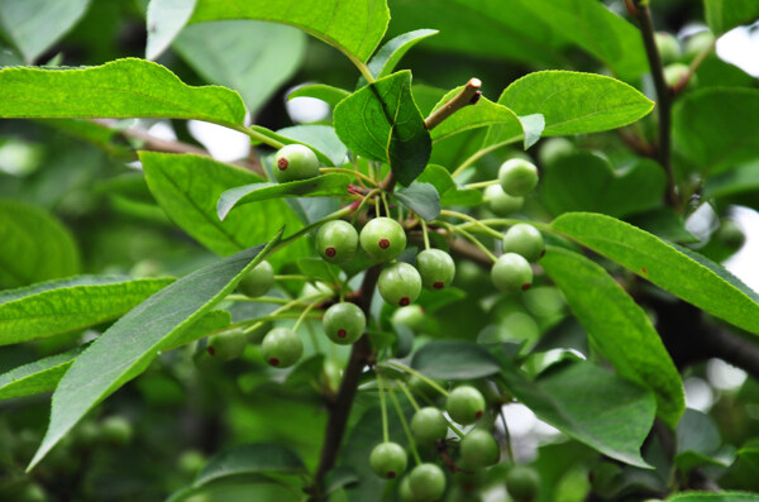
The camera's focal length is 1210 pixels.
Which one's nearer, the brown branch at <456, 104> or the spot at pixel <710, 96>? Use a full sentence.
The brown branch at <456, 104> and the spot at pixel <710, 96> differ in depth, and the closer of them is the brown branch at <456, 104>.
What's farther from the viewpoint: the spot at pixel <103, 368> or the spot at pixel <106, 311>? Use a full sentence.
Between the spot at pixel <103, 368> and the spot at pixel <106, 311>, the greater distance from the camera belongs to the spot at pixel <106, 311>.
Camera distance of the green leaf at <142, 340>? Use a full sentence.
By my estimate, the green leaf at <142, 340> is 24.2cm from the camera.
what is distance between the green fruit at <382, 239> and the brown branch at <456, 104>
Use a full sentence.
A string stretched from the green fruit at <382, 239> to the brown branch at <456, 104> would measure 3.4cm.
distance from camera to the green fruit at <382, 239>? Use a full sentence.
From where the picture was taken, the green fruit at <382, 239> is about 26.7cm away.
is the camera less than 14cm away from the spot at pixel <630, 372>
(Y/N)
N
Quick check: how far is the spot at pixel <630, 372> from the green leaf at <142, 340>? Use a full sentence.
The segment joining the spot at pixel <630, 372> and the green leaf at <142, 340> has a length of 14.3cm.
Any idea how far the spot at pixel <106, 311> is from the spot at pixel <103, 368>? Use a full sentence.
The spot at pixel <103, 368> lies at a distance from the spot at pixel <106, 311> of about 4.5cm.
